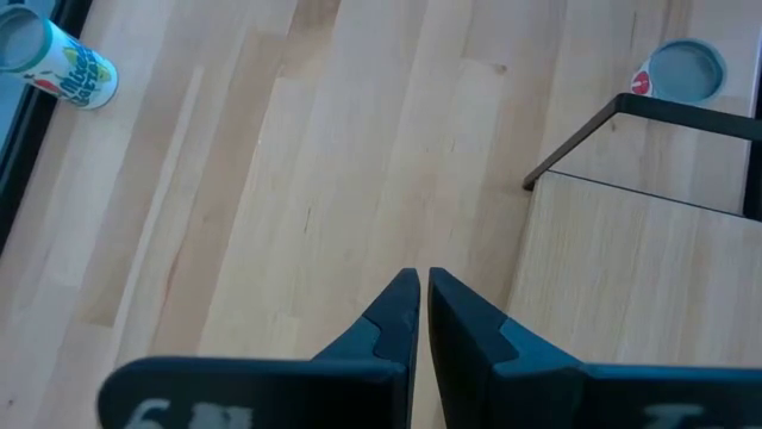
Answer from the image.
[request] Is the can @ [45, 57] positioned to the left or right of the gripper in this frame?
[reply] Left
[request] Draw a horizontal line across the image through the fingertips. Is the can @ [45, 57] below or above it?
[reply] Above
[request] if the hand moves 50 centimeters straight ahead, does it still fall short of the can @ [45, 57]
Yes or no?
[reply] No
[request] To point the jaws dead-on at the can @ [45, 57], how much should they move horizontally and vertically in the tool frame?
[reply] Left by 32.2 centimeters; up by 7.4 centimeters
